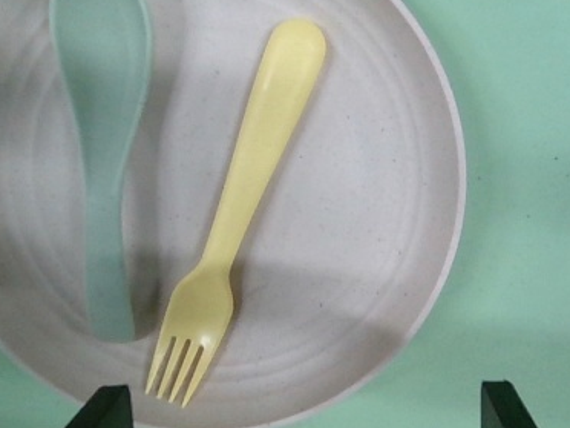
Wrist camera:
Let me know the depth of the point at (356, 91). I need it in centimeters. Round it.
23

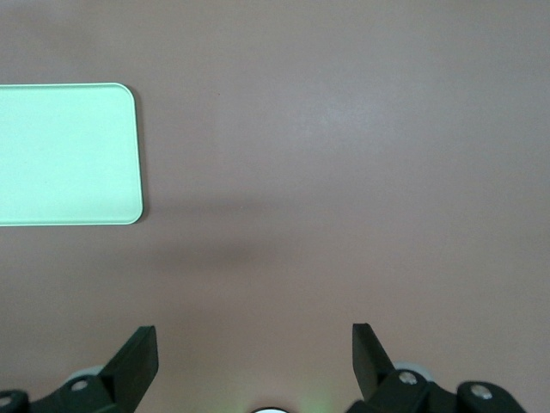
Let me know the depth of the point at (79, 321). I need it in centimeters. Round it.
70

